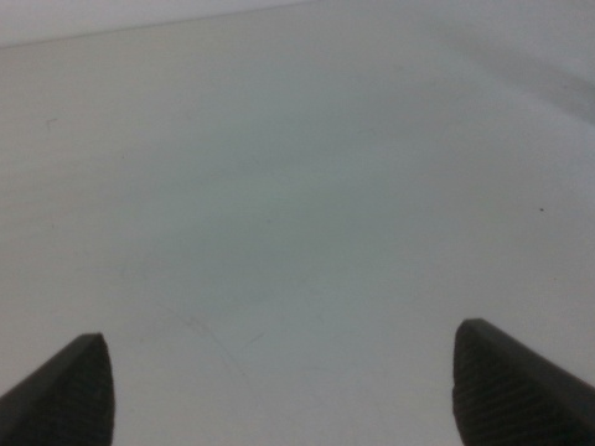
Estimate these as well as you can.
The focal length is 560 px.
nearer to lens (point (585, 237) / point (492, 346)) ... point (492, 346)
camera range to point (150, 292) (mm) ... 387
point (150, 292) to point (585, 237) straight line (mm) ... 339
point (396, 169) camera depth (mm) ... 493
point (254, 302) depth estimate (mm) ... 390
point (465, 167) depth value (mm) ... 500
